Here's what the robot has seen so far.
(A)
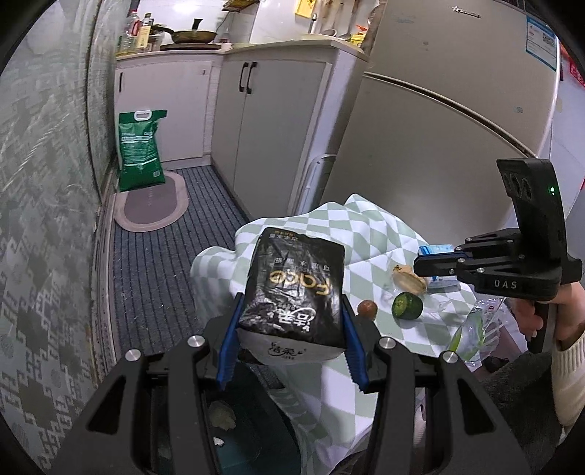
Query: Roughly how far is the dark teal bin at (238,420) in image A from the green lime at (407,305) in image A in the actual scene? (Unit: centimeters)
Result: Roughly 48.0 cm.
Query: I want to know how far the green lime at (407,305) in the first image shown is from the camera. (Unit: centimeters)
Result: About 19.4 cm from the camera.
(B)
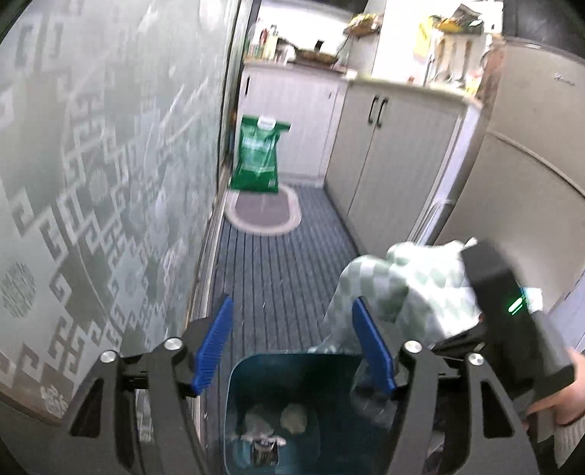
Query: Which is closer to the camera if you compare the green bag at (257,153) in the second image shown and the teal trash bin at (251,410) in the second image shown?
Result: The teal trash bin is in front.
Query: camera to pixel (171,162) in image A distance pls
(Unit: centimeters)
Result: 115.5 cm or so.
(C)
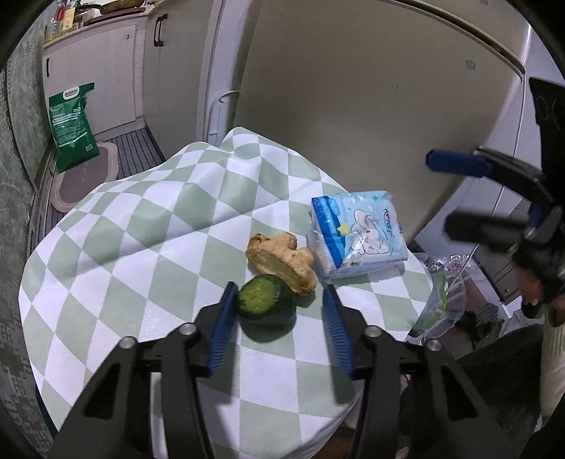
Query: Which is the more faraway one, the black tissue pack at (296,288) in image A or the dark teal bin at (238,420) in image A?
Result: The dark teal bin sits farther back.
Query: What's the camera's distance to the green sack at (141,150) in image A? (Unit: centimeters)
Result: Estimated at 89.3 cm.
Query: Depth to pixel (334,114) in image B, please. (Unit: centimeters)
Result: Approximately 121.2 cm.
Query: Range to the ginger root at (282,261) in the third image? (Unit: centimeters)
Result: It's about 12.3 cm away.
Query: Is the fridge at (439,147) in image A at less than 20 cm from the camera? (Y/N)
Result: N.
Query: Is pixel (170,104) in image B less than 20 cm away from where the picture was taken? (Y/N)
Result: N.
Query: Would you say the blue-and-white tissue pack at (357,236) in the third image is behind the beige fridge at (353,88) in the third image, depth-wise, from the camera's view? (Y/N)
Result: N.
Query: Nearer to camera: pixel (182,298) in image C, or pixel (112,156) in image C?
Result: That's pixel (182,298) in image C.
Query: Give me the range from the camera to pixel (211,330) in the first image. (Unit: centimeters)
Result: 8.5 cm or so.
